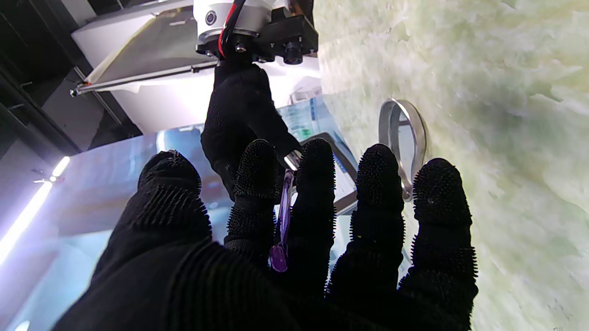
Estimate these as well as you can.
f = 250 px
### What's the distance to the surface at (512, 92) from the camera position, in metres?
Around 0.223 m

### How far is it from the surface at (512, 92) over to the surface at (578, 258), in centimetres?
Around 14.8 cm

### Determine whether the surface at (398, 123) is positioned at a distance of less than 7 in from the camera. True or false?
False

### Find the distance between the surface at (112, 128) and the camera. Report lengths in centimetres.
Around 300.4 cm

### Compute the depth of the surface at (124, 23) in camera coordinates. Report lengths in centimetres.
Around 288.7 cm

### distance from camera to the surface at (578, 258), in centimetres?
Around 20.1 cm

